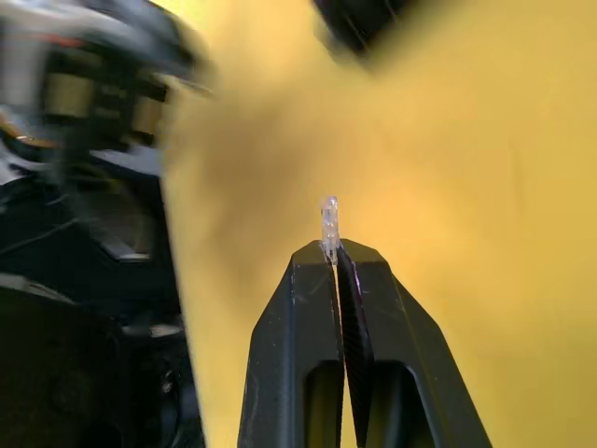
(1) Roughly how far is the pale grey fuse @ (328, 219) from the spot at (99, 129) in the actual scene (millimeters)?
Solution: Around 135 millimeters, point to point.
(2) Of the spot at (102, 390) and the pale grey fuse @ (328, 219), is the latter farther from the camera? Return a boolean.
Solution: False
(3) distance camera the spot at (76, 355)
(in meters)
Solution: About 0.246 meters from the camera.
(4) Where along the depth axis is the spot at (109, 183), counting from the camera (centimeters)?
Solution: Somewhere near 18.7 centimeters.
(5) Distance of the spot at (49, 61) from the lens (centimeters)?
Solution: It's roughly 15.9 centimeters from the lens.
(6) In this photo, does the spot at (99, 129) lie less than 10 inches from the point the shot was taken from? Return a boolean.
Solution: True
